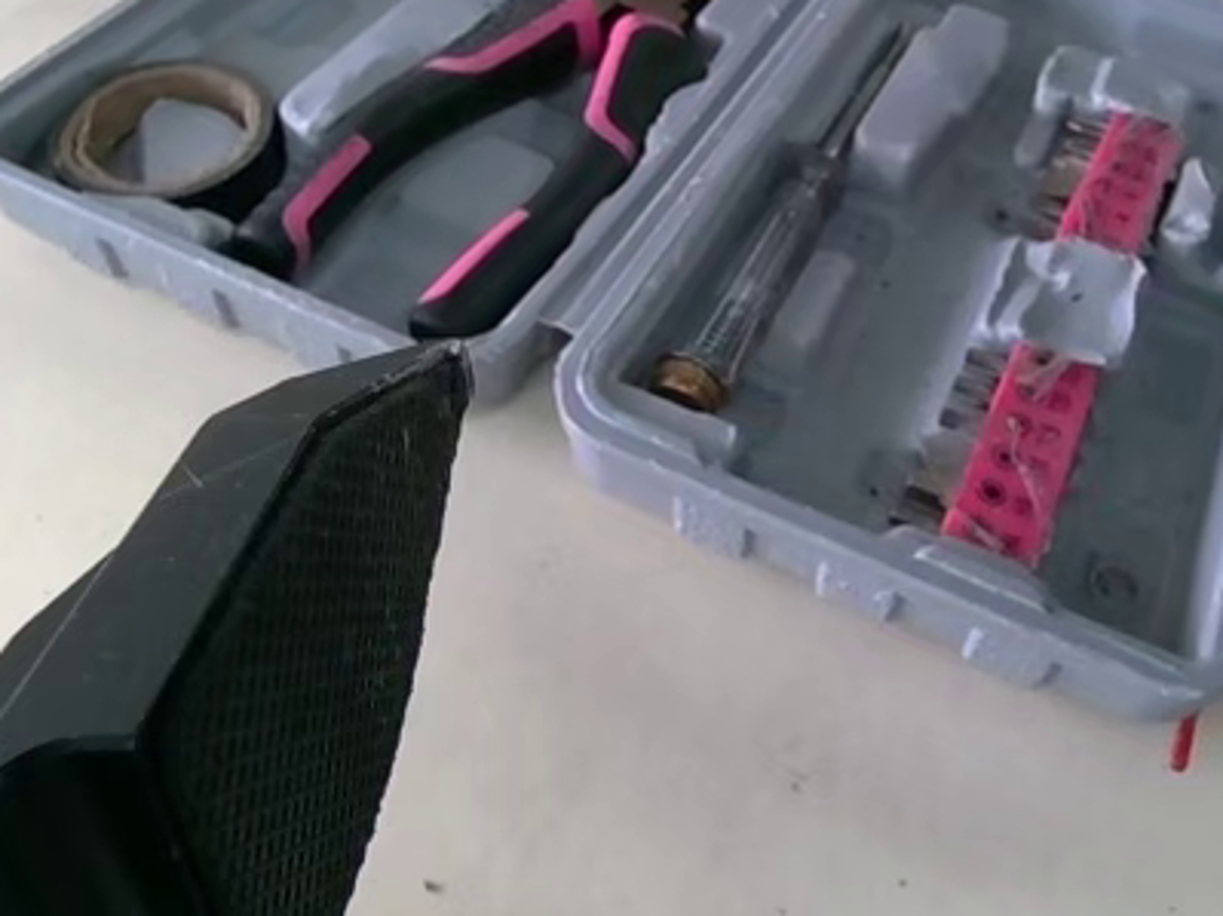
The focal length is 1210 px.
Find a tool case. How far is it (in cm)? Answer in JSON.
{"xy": [1037, 29], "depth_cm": 31.1}
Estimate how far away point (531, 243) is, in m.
0.225
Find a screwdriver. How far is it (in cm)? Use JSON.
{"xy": [697, 375], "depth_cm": 21.2}
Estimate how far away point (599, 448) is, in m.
0.194
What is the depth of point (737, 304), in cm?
22.6
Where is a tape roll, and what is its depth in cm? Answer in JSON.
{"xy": [105, 121], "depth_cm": 24.0}
